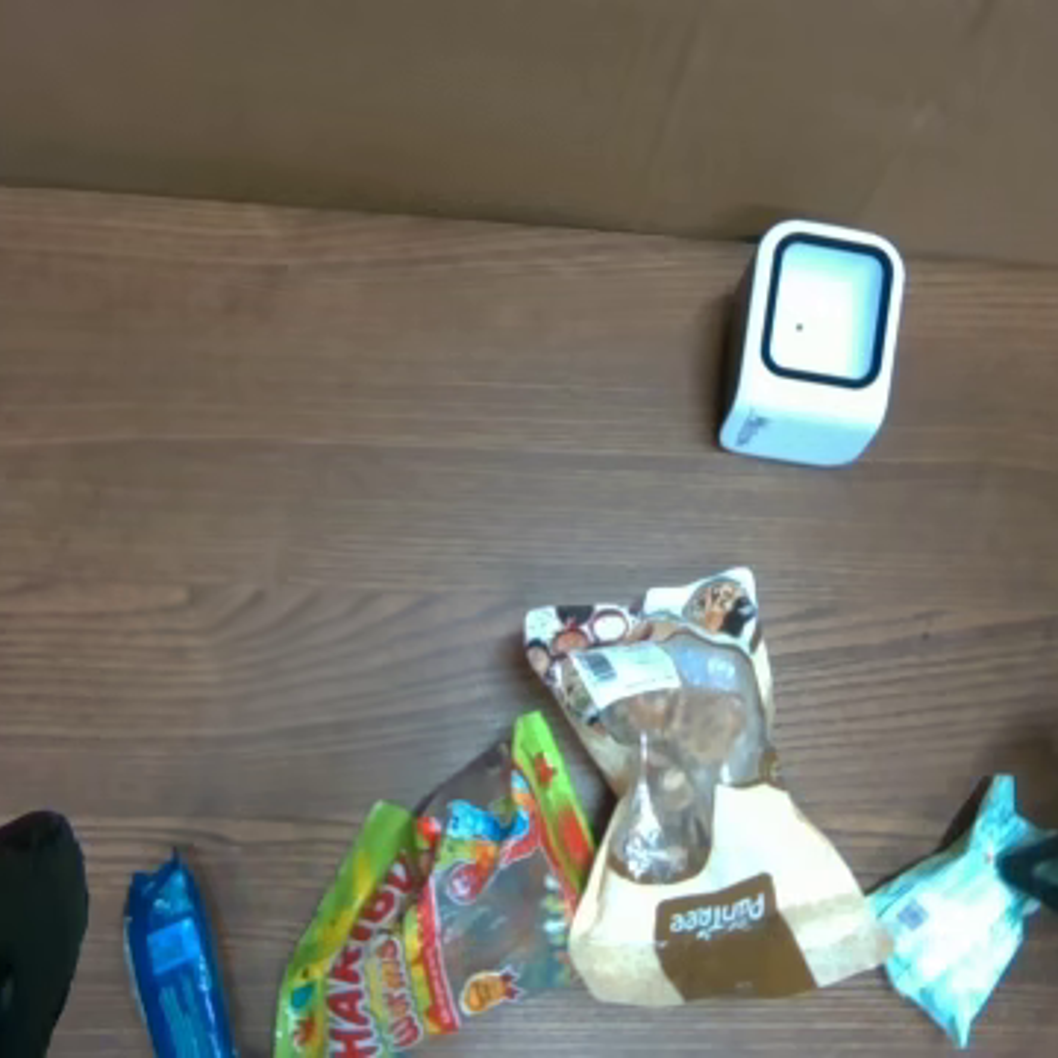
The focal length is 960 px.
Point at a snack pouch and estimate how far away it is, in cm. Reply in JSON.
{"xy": [724, 912], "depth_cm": 47.5}
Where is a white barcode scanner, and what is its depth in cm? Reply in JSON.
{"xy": [821, 289], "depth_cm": 55.1}
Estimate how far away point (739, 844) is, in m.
0.49
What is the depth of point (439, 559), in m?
0.55
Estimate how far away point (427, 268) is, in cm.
61.0
